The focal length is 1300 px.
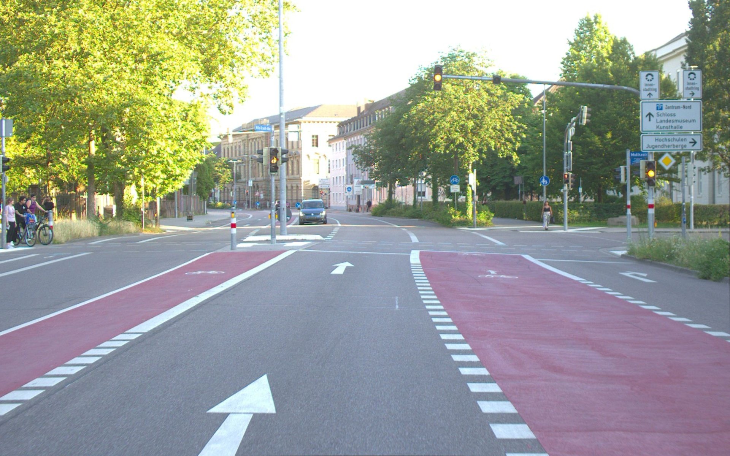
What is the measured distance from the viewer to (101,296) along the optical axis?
1951 centimetres

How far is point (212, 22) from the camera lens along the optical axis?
70723 millimetres

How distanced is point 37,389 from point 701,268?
22720mm

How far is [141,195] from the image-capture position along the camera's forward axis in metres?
70.6

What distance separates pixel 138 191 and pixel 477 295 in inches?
2055

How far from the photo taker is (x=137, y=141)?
70762 millimetres

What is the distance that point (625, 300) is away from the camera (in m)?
20.0

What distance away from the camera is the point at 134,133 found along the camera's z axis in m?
70.5

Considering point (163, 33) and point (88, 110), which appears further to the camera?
point (163, 33)

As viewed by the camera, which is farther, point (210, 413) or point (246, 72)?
point (246, 72)

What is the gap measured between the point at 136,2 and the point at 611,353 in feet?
162

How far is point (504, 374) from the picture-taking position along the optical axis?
11.2 metres

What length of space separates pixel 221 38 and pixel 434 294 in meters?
53.7

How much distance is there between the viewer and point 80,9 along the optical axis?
191 ft

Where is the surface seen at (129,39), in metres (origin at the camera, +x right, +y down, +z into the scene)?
(-10.72, -8.38, 59.76)

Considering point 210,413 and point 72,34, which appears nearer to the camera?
point 210,413

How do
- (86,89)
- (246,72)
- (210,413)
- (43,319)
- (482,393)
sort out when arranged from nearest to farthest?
(210,413) < (482,393) < (43,319) < (86,89) < (246,72)

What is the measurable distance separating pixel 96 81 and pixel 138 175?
1389 cm

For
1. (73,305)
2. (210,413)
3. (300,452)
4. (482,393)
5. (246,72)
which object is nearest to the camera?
(300,452)

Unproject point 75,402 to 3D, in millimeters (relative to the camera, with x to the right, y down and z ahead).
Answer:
(-2070, 1288, 9407)

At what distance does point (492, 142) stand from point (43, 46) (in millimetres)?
27058

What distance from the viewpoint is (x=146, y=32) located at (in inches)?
2315

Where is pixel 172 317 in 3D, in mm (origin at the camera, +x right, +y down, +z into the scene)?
(-2336, 1146, 15987)
